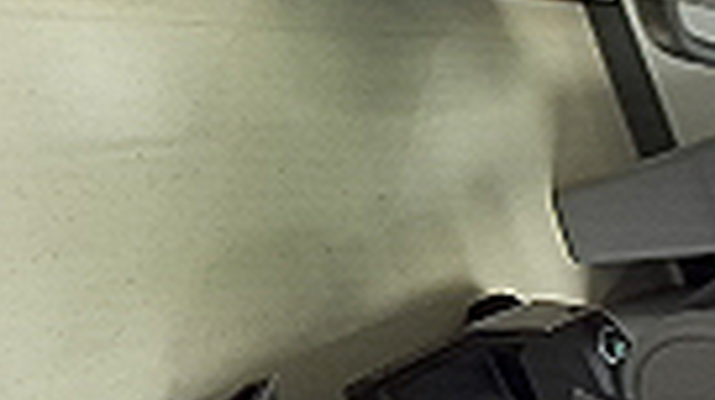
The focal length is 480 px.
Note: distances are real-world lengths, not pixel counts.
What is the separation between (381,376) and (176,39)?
65.4 centimetres

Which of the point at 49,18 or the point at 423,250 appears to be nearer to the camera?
the point at 49,18

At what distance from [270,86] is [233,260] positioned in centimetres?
33.8

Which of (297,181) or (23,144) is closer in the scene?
(23,144)

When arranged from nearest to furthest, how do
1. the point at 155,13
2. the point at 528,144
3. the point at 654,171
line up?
the point at 155,13, the point at 654,171, the point at 528,144

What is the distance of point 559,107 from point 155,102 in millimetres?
1088

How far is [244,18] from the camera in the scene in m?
0.906

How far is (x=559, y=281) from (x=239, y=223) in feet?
2.629

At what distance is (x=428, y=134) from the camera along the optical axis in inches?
42.46

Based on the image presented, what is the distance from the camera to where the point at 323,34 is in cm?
99.5

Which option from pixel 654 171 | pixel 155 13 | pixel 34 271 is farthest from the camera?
pixel 654 171

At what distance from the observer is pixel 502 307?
3.055 feet

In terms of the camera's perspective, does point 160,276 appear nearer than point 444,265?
Yes

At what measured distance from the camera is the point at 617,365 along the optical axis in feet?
2.347

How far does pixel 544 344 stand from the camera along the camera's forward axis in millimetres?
680

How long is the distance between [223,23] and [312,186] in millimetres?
348

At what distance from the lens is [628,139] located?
1516 millimetres

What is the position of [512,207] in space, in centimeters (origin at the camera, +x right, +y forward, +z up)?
(37.2, 116.0, -1.9)

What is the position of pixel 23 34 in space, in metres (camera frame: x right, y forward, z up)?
(-0.511, 0.711, 0.254)

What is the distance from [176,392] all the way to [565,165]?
110.1cm

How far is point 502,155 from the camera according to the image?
1.190 meters

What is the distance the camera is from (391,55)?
1.080 m

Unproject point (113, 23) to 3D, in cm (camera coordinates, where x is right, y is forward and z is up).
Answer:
(-40.9, 78.2, 29.5)
